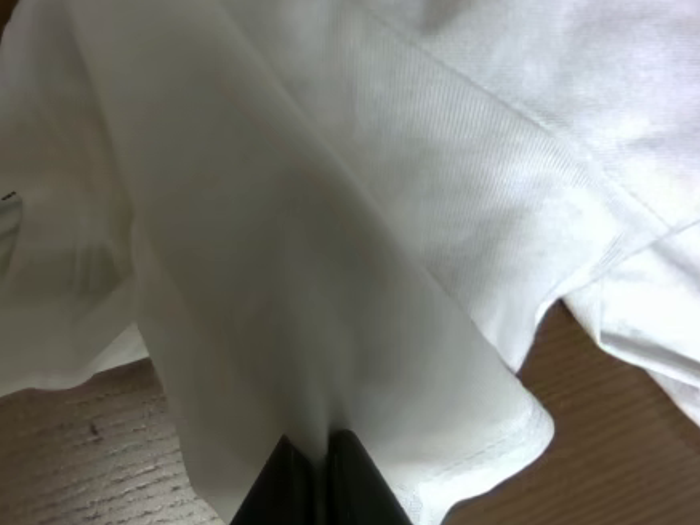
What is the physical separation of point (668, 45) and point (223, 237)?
83 mm

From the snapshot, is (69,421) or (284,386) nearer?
(284,386)

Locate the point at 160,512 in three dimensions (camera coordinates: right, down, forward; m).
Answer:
(-0.053, 0.071, 0.142)

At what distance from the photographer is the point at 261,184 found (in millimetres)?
81

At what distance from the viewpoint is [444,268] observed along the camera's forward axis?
0.10 metres

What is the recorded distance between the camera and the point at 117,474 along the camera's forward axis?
0.14 m

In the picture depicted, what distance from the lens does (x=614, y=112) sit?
0.313 feet

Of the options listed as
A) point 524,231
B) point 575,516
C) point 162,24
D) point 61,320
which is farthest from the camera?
point 575,516

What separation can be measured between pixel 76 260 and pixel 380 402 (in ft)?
0.28

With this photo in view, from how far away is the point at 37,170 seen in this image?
0.12m

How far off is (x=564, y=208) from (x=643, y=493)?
0.529ft

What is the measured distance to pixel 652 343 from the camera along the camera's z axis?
197mm

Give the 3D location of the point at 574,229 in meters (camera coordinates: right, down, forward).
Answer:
(0.043, -0.006, 0.103)

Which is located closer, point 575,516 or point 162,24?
point 162,24

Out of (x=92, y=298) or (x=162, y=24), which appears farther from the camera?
(x=92, y=298)

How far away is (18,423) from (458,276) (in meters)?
0.12

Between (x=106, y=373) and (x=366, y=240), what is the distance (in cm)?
9.3

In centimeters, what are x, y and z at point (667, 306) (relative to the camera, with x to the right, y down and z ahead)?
(11.6, 1.6, 19.5)

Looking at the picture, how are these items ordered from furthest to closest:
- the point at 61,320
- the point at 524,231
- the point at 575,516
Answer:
the point at 575,516 → the point at 61,320 → the point at 524,231

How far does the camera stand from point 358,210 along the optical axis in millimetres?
83

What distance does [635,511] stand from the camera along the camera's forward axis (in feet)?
0.67

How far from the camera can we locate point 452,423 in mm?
95

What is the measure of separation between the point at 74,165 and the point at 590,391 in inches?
7.25
